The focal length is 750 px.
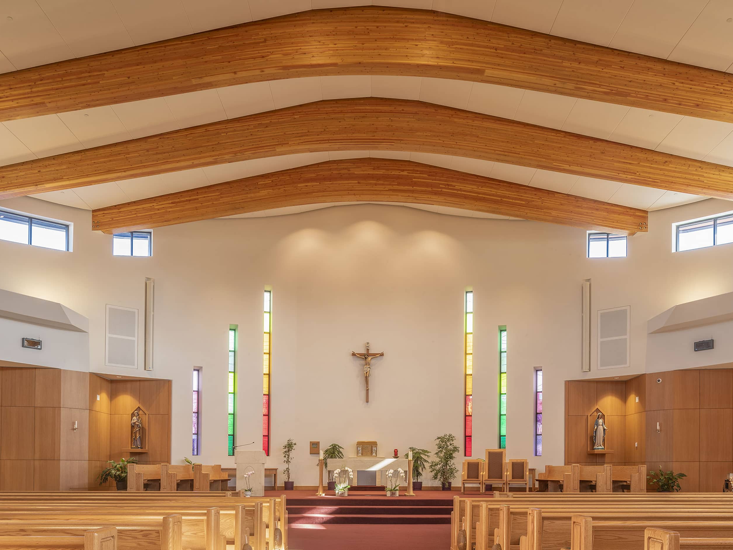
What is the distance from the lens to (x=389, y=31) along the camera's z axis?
328 inches

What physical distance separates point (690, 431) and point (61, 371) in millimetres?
10066

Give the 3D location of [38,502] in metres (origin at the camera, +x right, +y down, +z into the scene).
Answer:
(-2.69, 1.86, 6.18)

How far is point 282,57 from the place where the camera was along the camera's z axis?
326 inches

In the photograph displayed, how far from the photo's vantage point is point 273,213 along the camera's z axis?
1509 centimetres

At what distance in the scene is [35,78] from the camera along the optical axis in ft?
27.5

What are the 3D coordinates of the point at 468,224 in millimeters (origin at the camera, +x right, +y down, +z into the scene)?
(2061, -1025, 15125)

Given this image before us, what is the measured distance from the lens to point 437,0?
8.06 meters

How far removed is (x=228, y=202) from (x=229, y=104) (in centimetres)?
319

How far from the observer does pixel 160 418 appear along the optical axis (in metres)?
13.9

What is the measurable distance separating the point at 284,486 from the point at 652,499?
8.62m

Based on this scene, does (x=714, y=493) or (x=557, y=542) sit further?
(x=714, y=493)

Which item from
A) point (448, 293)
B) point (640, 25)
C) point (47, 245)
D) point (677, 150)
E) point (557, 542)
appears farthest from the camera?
point (448, 293)

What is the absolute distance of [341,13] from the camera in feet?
27.4

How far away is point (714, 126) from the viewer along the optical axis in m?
9.70

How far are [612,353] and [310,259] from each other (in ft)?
19.8

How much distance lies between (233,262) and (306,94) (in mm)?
5206

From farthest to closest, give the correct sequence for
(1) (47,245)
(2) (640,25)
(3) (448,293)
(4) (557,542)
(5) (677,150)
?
1. (3) (448,293)
2. (1) (47,245)
3. (5) (677,150)
4. (2) (640,25)
5. (4) (557,542)

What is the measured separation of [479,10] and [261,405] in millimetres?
8916

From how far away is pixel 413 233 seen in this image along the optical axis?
15.2m

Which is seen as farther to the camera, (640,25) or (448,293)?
(448,293)

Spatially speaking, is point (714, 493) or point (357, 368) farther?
point (357, 368)

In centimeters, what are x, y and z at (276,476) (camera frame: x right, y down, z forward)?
(-169, 379, 1415)
